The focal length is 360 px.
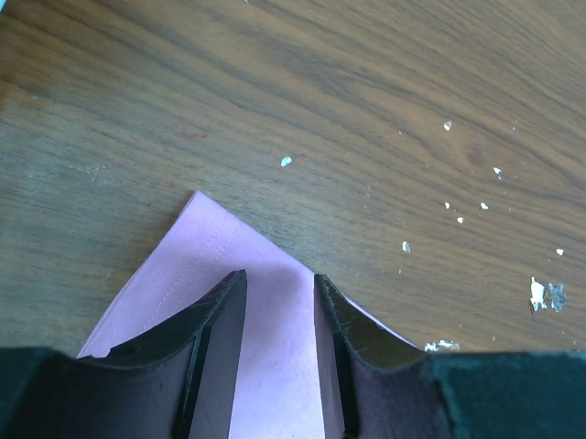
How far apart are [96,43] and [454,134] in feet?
0.615

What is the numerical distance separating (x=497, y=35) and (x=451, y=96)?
5.7cm

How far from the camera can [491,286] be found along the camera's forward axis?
0.224 m

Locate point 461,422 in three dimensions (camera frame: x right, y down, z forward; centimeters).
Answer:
(1.4, 1.7, 3.0)

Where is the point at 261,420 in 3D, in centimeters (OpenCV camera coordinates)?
(-1.8, 9.4, 16.9)

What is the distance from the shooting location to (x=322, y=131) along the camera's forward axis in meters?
0.179

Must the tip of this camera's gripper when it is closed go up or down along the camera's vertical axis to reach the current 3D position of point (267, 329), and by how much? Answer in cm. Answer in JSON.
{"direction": "down", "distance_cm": 2.7}

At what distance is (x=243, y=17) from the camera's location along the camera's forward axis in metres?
0.162

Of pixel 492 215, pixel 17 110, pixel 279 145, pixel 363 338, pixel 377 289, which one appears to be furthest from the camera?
pixel 492 215

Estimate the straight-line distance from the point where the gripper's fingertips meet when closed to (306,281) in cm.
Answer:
3.0

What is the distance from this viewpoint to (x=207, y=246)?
157 millimetres

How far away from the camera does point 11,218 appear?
13.2 cm

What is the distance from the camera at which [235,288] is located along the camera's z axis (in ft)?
0.403

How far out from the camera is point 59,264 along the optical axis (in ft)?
0.454

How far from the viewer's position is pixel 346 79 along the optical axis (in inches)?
7.20

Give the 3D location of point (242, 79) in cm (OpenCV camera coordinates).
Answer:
(-2.6, -6.6, 16.3)

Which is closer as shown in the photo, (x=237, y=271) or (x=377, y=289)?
(x=237, y=271)

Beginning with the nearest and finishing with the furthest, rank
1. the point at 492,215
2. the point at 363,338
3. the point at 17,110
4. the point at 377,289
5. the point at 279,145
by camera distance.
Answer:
1. the point at 363,338
2. the point at 17,110
3. the point at 279,145
4. the point at 377,289
5. the point at 492,215

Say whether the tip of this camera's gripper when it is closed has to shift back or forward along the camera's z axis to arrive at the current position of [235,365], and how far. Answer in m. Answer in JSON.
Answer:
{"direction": "back", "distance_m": 0.026}

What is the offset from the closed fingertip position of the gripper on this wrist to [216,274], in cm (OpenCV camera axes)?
(-2.9, -0.1, 1.1)

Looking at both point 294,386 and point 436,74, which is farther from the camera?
point 436,74

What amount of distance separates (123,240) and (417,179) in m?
0.153

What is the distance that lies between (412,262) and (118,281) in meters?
0.149

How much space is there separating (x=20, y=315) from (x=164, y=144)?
86mm

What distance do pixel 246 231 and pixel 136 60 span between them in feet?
0.280

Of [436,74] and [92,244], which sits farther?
[436,74]

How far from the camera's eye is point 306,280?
176 millimetres
